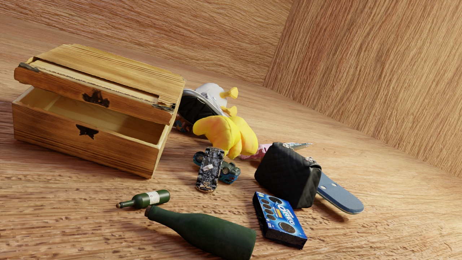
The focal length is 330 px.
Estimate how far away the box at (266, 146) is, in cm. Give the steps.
Opposite edges: (241, 159), (310, 143)
Physical size ≈ 22.0 cm
Apparent size = √((310 − 241)² + (159 − 143)²) = 71 px
Distance = focal length × physical size ÷ apparent size = 330 × 22.0 ÷ 71 = 102.3 cm
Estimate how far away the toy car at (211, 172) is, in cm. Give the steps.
Opposite edges: (215, 147), (205, 191)
Physical size ≈ 10.2 cm
Apparent size = √((215 − 205)² + (191 − 147)²) = 45 px
Distance = focal length × physical size ÷ apparent size = 330 × 10.2 ÷ 45 = 74.8 cm
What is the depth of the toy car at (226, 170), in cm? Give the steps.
Opposite edges: (192, 157), (239, 174)
Physical size ≈ 12.0 cm
Apparent size = √((239 − 192)² + (174 − 157)²) = 50 px
Distance = focal length × physical size ÷ apparent size = 330 × 12.0 ÷ 50 = 79.2 cm
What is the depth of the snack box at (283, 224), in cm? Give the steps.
Opposite edges: (255, 191), (302, 248)
Physical size ≈ 15.0 cm
Apparent size = √((302 − 255)² + (248 − 191)²) = 74 px
Distance = focal length × physical size ÷ apparent size = 330 × 15.0 ÷ 74 = 66.9 cm
